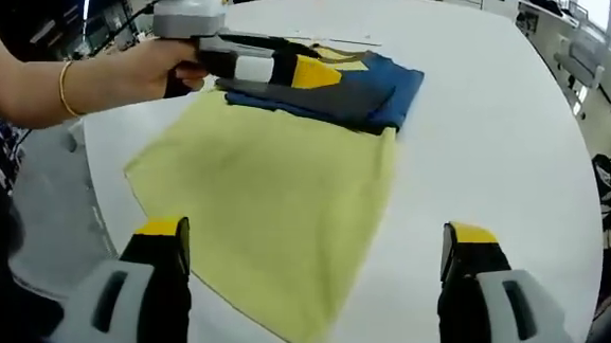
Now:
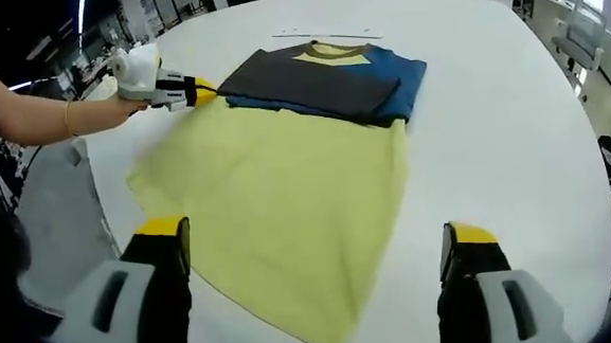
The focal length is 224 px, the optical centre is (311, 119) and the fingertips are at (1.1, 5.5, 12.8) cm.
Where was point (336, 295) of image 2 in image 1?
[314, 295]
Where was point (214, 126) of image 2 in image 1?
[212, 122]
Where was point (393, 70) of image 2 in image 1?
[389, 78]
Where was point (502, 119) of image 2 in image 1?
[495, 132]
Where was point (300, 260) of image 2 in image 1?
[283, 259]
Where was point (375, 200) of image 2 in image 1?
[360, 204]
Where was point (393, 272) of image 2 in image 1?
[373, 276]
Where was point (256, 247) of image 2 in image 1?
[244, 244]
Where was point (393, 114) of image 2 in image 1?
[385, 122]
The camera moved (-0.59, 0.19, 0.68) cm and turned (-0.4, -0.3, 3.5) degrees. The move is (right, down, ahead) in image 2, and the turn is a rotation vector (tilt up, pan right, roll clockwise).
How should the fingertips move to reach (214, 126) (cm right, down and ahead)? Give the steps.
In image 1: (212, 122)
Lens distortion: small
Corrected for the turn = (212, 122) rotated by (0.4, 0.3, -3.5) degrees = (214, 126)
Parallax in x = 214 − 214 = 0 px, too small to triangulate
Depth by eye ≈ 31.8 cm
Right of the camera ≈ -14.8 cm
Down from the camera ≈ 1.1 cm
Offset = (right, down, depth) − fingertips = (-14.8, 1.1, 31.8) − (1.1, 5.5, 12.8) = (-15.9, -4.4, 19.0) cm
Is that point where the fingertips would close? no
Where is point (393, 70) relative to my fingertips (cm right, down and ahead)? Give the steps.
In image 1: (389, 78)
Lens distortion: small
Corrected for the turn = (389, 78) rotated by (0.4, 0.3, -3.5) degrees = (388, 72)
Parallax in x = 388 − 393 = -5 px, too small to triangulate
Depth by eye ≈ 32.0 cm
Right of the camera ≈ 12.4 cm
Down from the camera ≈ -7.5 cm
Offset = (right, down, depth) − fingertips = (12.4, -7.5, 32.0) − (1.1, 5.5, 12.8) = (11.3, -13.0, 19.2) cm
Is that point where the fingertips would close? no
